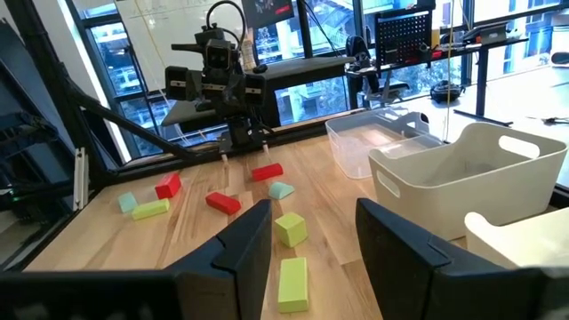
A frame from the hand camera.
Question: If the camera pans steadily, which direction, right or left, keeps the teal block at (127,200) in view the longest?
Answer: left

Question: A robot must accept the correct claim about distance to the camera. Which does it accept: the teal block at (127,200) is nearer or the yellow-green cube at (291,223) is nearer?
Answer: the yellow-green cube is nearer

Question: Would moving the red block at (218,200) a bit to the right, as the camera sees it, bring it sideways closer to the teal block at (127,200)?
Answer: no

